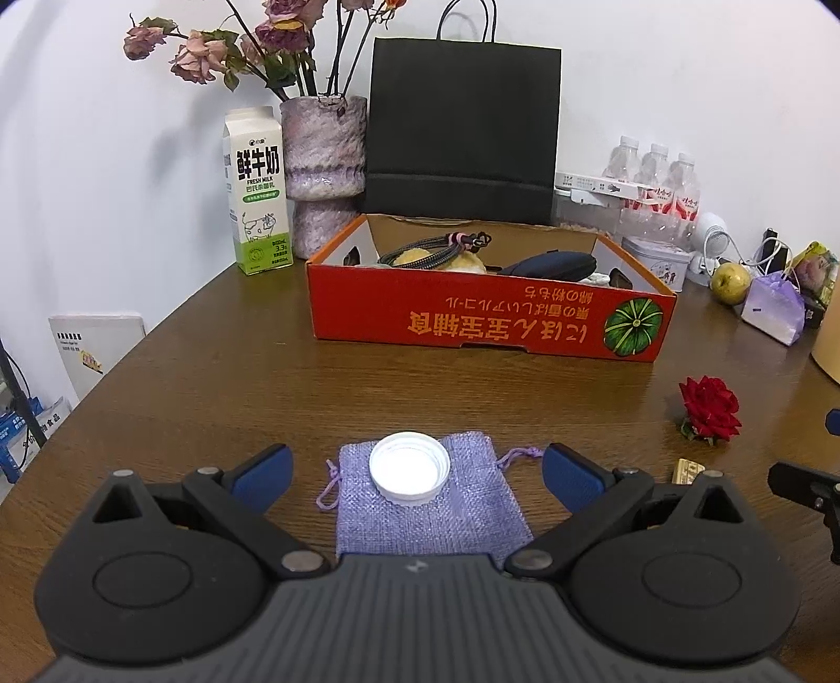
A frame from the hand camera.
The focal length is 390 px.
**Which of the two, the black paper bag at x=462, y=132 or the white bottle cap at x=410, y=468, is physically smaller?
A: the black paper bag
B: the white bottle cap**
B

**Is the black paper bag at x=462, y=132 found to the left or right of the milk carton at x=258, y=192 in this wrist-cam image?
A: left
B: right**
B

**Would a robot that picked up the black paper bag at x=462, y=132 and carried it to the white bottle cap at x=410, y=468 need to move it farther from the camera or closer to the camera?
A: farther
B: closer**
B

**If someone dragged the purple cloth pouch at x=428, y=518 to the milk carton at x=258, y=192, would that drag bring the object closer to the camera or farther from it?
A: closer
B: farther**
B

**To get to the milk carton at x=258, y=192 in this view, which way must the purple cloth pouch at x=428, y=518 slide, left or right?
A: left
B: right**
A

**Against the purple cloth pouch at x=428, y=518 as a reference, what is the depth of the orange cardboard box at x=489, y=323 relative to the camera? Choose farther or closer.
A: closer
B: farther**
B

